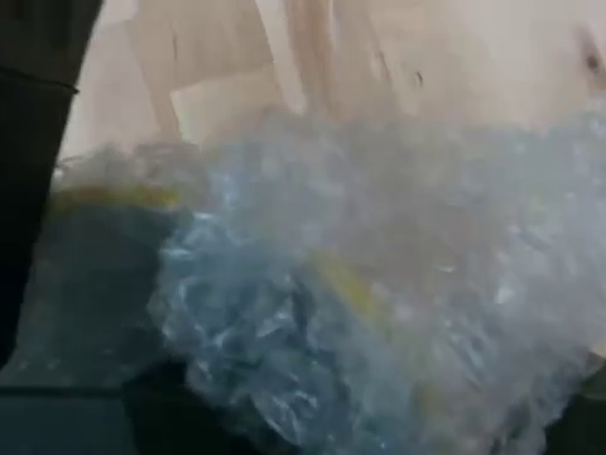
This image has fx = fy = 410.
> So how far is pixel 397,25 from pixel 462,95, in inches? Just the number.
1.7
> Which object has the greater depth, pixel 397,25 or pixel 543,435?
pixel 397,25
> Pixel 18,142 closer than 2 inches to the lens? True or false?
false
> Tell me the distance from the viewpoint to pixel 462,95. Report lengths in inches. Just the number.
6.8
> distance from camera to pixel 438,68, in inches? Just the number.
6.9
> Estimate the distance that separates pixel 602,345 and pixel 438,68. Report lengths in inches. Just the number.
5.2
